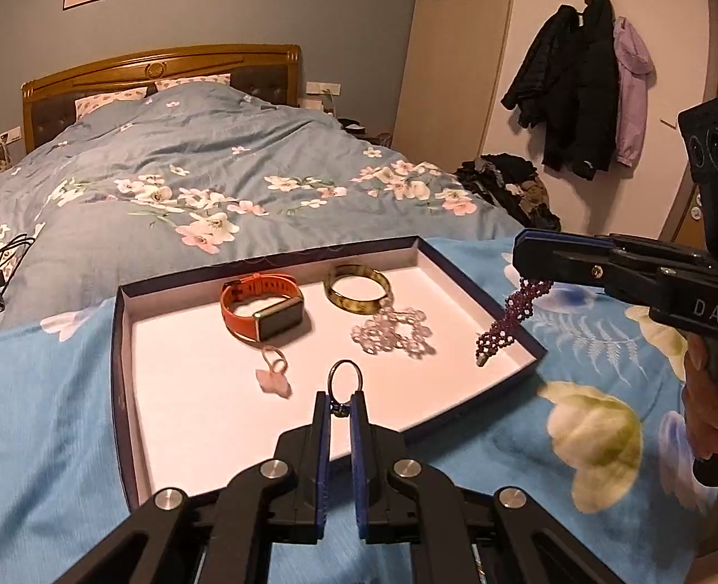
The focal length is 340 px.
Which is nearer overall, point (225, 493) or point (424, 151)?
point (225, 493)

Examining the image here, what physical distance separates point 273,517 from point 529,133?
6.537ft

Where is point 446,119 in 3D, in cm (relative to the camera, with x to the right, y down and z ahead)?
(60.1, -115.9, 205.0)

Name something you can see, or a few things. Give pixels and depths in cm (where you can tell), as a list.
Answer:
- clear bead bracelet (392,333)
- shallow dark-blue box lid (128,347): 20.9 cm
- orange watch (263,306)
- pink butterfly ring (274,376)
- yellow-green bangle (357,289)
- thin metal ring (345,378)

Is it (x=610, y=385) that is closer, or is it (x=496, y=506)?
(x=496, y=506)

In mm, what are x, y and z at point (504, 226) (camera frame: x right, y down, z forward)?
(334, -153, 730)

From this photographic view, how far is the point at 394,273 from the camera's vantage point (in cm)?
35.2

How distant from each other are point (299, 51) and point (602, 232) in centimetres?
206.6

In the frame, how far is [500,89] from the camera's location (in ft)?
5.338

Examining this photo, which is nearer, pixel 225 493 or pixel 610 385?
pixel 225 493

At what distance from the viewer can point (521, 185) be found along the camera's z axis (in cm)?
154.2

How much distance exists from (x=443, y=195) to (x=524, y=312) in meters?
0.738

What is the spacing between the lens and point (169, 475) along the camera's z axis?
0.149 meters

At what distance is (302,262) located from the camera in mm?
306

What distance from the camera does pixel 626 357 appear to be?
303 millimetres

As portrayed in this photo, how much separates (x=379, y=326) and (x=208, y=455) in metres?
0.167

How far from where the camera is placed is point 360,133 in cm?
211.4

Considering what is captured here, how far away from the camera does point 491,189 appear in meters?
1.585
